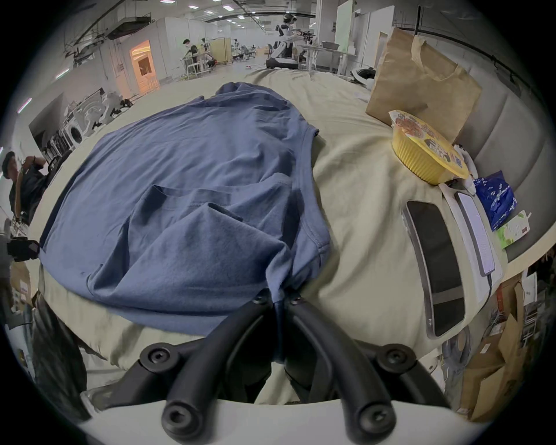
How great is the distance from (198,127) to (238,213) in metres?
0.232

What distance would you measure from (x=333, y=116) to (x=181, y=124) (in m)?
0.316

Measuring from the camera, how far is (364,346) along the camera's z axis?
53mm

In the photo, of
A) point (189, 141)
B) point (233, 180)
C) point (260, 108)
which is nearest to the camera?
point (233, 180)

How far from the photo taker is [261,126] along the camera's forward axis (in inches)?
9.16

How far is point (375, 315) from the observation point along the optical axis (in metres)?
0.108

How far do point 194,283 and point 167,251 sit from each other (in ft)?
0.122

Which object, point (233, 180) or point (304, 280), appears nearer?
point (304, 280)

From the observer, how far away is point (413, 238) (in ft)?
0.465

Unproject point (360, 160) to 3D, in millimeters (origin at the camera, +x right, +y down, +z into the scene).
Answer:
(118, -89, 206)

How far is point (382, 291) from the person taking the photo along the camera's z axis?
0.119 m

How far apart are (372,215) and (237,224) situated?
13.8cm

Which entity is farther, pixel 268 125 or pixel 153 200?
pixel 268 125

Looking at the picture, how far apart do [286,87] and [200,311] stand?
556 mm

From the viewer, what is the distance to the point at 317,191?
0.567 feet

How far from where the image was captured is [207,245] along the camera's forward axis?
0.376 feet

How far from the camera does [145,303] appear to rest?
0.099 m

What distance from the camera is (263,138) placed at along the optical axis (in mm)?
207

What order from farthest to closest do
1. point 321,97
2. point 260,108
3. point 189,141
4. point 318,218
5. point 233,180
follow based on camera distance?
point 321,97, point 260,108, point 189,141, point 233,180, point 318,218

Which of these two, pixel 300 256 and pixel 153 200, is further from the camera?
pixel 153 200

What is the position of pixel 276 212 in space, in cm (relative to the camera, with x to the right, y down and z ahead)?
(-0.1, -0.9, 13.9)

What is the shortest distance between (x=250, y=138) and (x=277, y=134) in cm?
4.1

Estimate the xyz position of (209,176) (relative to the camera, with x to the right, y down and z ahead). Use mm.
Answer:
(-82, -55, 182)
